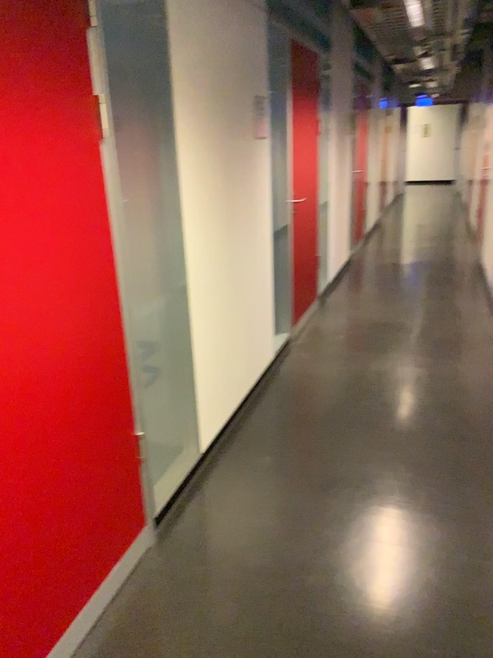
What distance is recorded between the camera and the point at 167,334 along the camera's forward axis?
93.0 inches

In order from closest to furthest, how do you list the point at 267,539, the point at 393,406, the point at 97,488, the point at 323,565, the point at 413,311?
the point at 97,488 → the point at 323,565 → the point at 267,539 → the point at 393,406 → the point at 413,311

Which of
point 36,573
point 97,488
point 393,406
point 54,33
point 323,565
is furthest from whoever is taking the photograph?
point 393,406

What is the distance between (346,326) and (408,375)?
1040mm

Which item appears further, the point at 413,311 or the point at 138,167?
the point at 413,311

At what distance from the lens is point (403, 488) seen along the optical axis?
7.86 feet

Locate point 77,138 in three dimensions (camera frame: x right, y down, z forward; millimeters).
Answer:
(-489, -531, 1582)

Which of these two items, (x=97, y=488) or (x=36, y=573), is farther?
(x=97, y=488)

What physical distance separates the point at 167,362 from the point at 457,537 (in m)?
1.35

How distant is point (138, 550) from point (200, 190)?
1526mm

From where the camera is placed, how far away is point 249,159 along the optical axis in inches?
123

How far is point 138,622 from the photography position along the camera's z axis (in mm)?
1790

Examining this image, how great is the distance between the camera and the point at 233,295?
2.99m

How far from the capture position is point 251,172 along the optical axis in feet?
10.5

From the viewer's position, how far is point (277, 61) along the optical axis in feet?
12.2

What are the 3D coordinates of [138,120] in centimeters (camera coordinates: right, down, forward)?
(-40, -75, 203)

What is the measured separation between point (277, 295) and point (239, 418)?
1261mm

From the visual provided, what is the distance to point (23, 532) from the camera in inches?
57.8

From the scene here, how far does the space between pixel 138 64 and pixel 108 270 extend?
2.56 ft

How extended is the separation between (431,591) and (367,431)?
3.51 ft

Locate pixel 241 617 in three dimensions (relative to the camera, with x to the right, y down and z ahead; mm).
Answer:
(-13, 963, 1781)

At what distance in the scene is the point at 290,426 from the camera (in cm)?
296

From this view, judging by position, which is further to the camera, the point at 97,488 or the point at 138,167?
the point at 138,167
